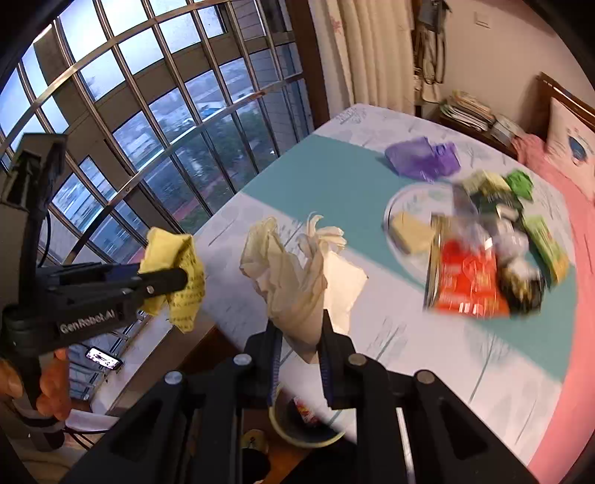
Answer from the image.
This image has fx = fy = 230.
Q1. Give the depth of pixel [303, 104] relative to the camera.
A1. about 79.3 cm

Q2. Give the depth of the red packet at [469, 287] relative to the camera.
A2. about 22.5 cm

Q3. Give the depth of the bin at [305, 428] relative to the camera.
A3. about 63.0 cm

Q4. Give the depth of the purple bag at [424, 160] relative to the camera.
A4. about 30.7 cm

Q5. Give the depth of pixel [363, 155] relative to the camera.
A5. about 41.0 cm

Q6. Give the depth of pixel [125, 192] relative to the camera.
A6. about 47.9 cm

